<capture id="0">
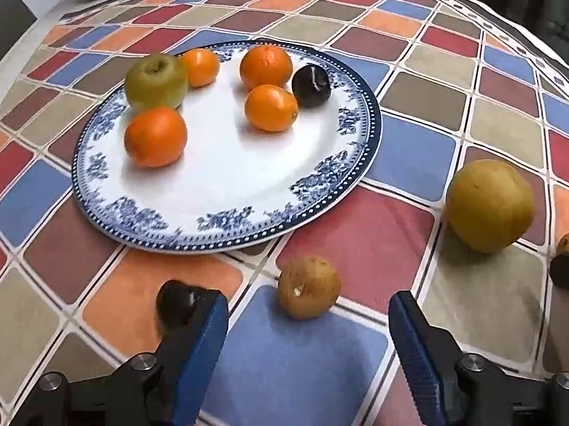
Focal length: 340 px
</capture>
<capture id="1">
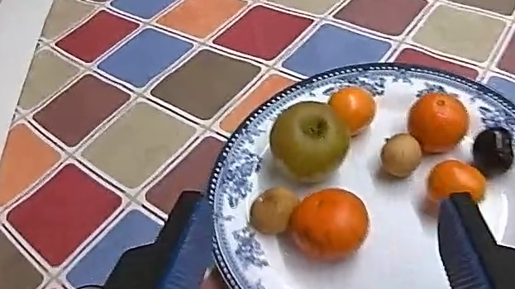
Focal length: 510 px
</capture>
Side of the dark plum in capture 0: left.
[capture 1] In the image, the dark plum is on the right.
